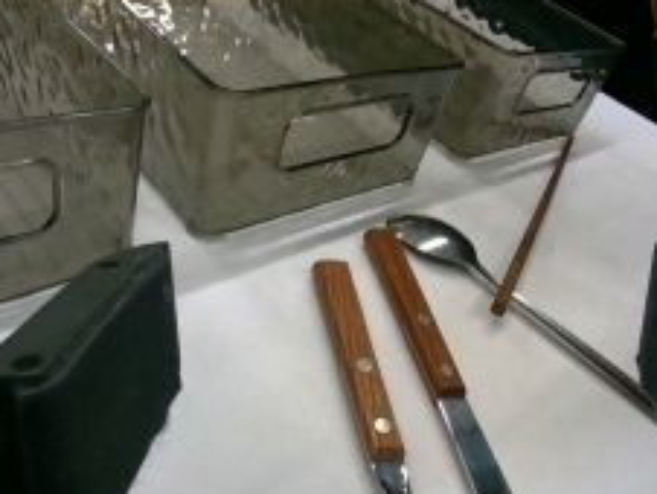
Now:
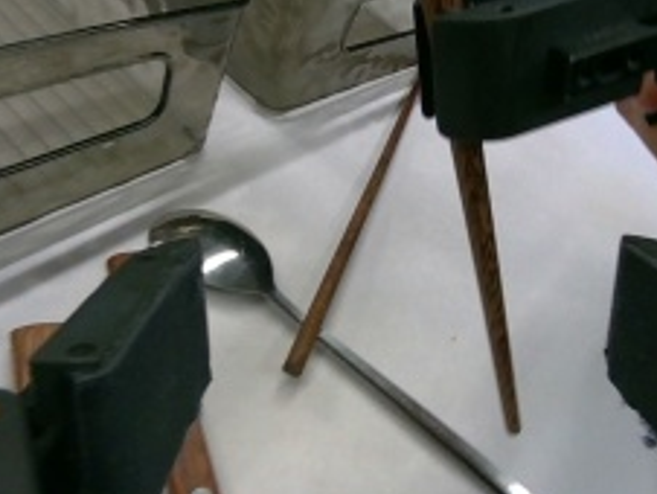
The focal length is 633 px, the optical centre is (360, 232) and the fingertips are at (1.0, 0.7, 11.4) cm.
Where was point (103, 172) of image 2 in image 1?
[357, 180]
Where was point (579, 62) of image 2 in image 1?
out of view
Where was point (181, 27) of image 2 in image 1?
[421, 79]
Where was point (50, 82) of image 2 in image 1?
[351, 105]
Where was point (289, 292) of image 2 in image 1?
[488, 267]
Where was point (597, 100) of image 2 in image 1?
out of view
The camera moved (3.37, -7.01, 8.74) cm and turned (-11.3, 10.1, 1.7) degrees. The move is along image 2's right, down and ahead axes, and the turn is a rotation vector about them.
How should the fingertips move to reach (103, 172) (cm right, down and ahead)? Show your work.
In image 1: (357, 180)
Lens distortion: small
Corrected for the turn = (357, 180) rotated by (11.3, -10.1, -1.7) degrees = (238, 50)
Shift in x = 238 - 103 = 135 px
Pixels from centre = 238 - 360 = -122 px
Depth = (focal length × move right - pixels from centre × move ahead) / shift = (633 × 3.37 - (-122) × 8.74) / 135 = (2133.21 - (-1066.28)) / 135 = 3199.49 / 135 = 23.7 cm
Right of the camera = (x - centre x) × depth / focal length = (103 - 360) × 23.7 / 633 = -9.6 cm
Down from the camera = (y - centre y) × depth / focal length = (172 - 232) × 23.7 / 633 = -2.2 cm
Offset = (right, down, depth) - fingertips = (-9.6, -2.2, 23.7) - (1.0, 0.7, 11.4) = (-10.6, -2.9, 12.3) cm
Would the fingertips close on that exact spot? no
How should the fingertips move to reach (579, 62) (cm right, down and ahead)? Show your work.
In image 1: out of view, so can't triangulate
Estimated depth ≈ 10.8 cm
Right of the camera = (x - centre x) × depth / focal length = (579 - 360) × 10.8 / 633 = 3.7 cm
Down from the camera = (y - centre y) × depth / focal length = (62 - 232) × 10.8 / 633 = -2.9 cm
Offset = (right, down, depth) - fingertips = (3.7, -2.9, 10.8) - (1.0, 0.7, 11.4) = (2.7, -3.6, -0.6) cm
Would the fingertips close on that exact spot? no
